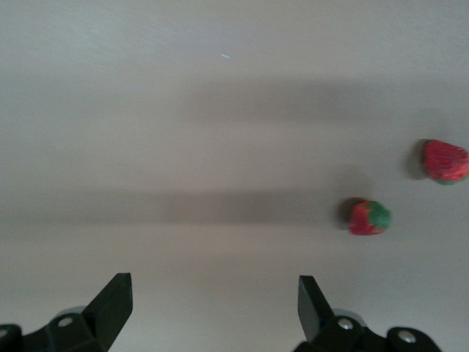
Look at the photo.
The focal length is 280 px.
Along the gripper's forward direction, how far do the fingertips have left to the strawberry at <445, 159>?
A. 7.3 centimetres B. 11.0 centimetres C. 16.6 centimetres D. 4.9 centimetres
A. 7.3 centimetres
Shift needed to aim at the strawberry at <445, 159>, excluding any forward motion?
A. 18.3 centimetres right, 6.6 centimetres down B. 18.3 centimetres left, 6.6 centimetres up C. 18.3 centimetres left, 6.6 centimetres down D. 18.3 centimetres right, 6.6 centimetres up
D. 18.3 centimetres right, 6.6 centimetres up
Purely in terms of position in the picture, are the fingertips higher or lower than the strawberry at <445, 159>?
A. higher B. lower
B. lower
